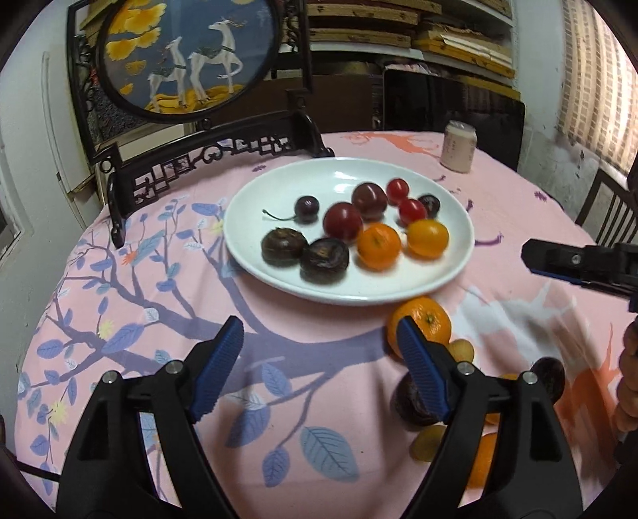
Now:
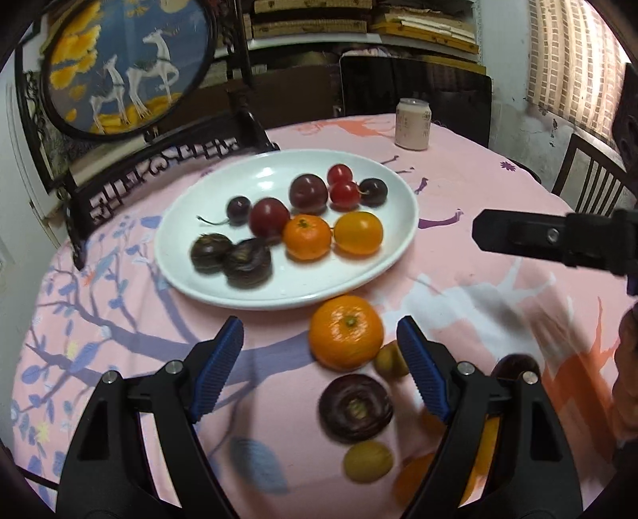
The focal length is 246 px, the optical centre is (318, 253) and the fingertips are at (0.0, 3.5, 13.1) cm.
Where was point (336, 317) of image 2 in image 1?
[417, 315]
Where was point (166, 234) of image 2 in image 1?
[232, 223]
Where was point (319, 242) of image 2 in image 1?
[391, 249]
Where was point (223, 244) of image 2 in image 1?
[298, 240]
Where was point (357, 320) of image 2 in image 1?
[434, 319]
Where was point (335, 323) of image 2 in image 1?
[417, 319]
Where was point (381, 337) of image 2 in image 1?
[449, 336]
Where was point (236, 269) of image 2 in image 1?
[317, 265]
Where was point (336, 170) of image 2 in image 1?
[395, 183]
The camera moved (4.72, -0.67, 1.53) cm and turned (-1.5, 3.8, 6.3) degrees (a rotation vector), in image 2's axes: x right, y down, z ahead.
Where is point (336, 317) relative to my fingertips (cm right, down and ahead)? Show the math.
Same point in image 1: (417, 315)
Lens distortion: too large to triangulate
Depth ~ 13.2 cm
Right of the camera ~ 1.0 cm
Down from the camera ~ 3.6 cm
From the fingertips = (right, down, depth) - fingertips = (1.0, 3.6, 13.2) - (0.0, 3.5, 13.1) = (1.0, 0.1, 0.1) cm
Would closing now pinch that exact spot? yes
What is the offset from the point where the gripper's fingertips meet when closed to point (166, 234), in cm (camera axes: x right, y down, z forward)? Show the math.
Same point in image 1: (232, 223)
Lens distortion: too large to triangulate
Depth ~ 20.6 cm
Right of the camera ~ -15.0 cm
Down from the camera ~ -1.8 cm
From the fingertips = (right, down, depth) - fingertips = (-15.0, -1.8, 20.6) - (0.0, 3.5, 13.1) = (-15.0, -5.3, 7.5) cm
Would closing now pinch that exact spot? no
